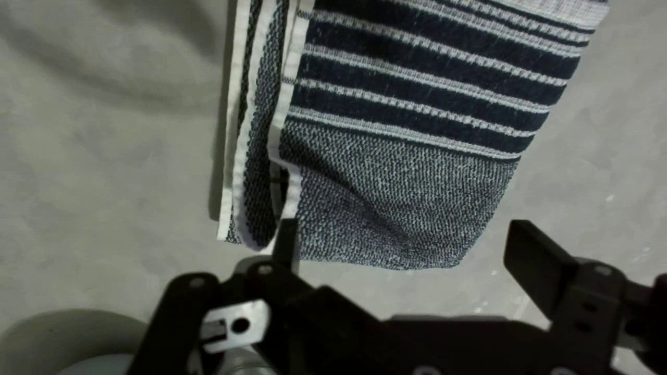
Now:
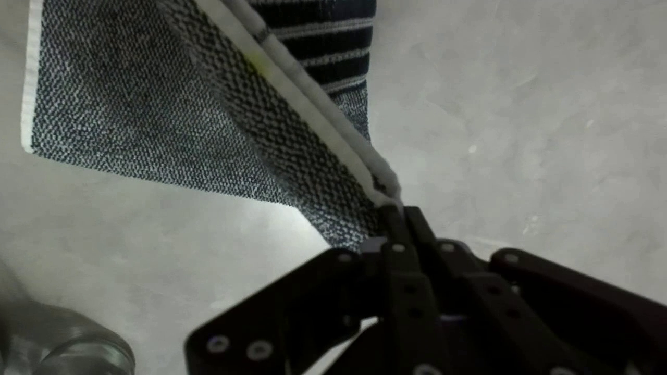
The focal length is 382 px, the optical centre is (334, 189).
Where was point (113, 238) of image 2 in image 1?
hidden
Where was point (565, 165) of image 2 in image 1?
out of view
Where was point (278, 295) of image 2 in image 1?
on the gripper
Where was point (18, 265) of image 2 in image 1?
hidden
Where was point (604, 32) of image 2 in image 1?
out of view
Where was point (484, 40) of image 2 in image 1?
[651, 101]
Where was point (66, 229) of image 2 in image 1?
hidden
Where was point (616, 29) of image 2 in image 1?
out of view
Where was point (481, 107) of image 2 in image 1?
[630, 160]
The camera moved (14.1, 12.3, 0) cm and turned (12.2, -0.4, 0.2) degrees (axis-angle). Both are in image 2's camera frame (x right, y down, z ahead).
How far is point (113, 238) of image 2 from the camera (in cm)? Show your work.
Same point in image 1: hidden, so can't triangulate
Estimated depth ≈ 32.7 cm
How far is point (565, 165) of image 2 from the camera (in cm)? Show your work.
Same point in image 1: out of view, so can't triangulate
Estimated depth ≈ 38.5 cm
